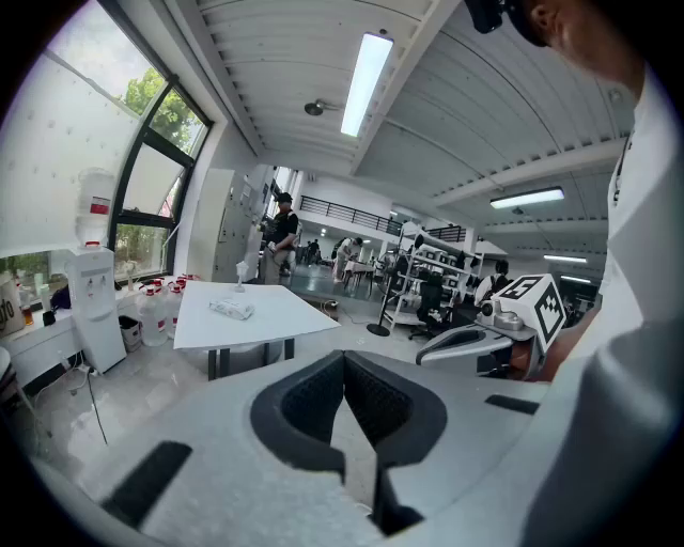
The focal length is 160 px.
As seen in the photo, which lies farther from the camera: the pack at x=231, y=309 or the surface at x=486, y=337?
=> the pack at x=231, y=309
So how far away from us is the surface at x=217, y=229 in this picture (metres)?
=> 1.64m
How far from the camera would you say the surface at x=368, y=197 is (metres)?
=> 4.57m
the depth at the surface at x=306, y=140 (metres)?
=> 2.31m
Estimate how far the surface at x=373, y=168 lies from the pack at x=231, y=309 in the physical scene. (Unit: metres)
=> 3.18m
i need the depth for the surface at x=373, y=168
(Unit: metres)
=> 2.72m
